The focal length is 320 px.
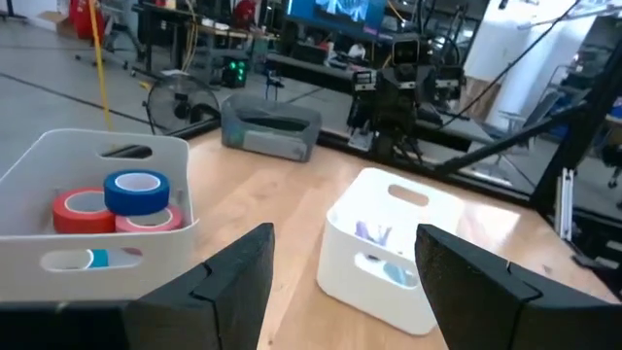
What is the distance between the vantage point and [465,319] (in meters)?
0.076

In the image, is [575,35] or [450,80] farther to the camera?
[575,35]

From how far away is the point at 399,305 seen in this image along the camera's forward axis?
0.954 feet

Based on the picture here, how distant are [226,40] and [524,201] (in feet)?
14.236

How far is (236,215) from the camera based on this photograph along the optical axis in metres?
0.415

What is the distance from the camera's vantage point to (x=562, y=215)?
0.616 metres

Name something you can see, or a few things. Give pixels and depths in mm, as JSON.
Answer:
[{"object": "blue roll", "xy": [136, 189], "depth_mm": 333}]

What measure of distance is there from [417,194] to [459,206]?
61mm

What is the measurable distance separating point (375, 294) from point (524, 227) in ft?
1.482

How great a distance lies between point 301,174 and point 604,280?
0.503 m

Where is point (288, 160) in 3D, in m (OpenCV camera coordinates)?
(-0.051, -0.035, 0.625)

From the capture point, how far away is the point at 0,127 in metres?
2.180

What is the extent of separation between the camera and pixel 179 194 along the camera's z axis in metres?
0.363

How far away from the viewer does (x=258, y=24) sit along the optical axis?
4219 mm

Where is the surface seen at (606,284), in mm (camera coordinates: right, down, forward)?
(437, 157, 464)

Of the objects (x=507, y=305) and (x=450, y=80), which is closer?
(x=507, y=305)

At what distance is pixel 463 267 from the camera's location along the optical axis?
0.076 metres
